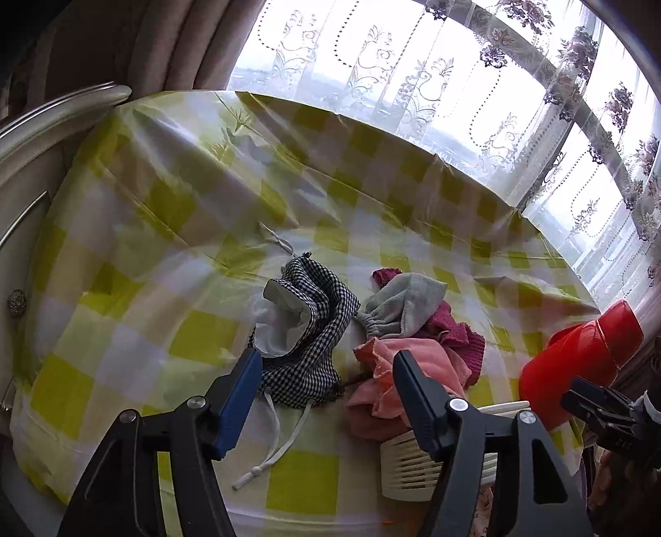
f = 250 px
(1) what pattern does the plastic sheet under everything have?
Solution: it has a yellow and white checked pattern.
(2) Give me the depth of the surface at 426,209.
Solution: approximately 477 millimetres
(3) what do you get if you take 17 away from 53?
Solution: 36
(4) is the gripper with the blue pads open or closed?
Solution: open
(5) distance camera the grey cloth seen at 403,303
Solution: approximately 278 millimetres
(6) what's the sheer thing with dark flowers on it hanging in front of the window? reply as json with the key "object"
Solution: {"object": "curtain"}
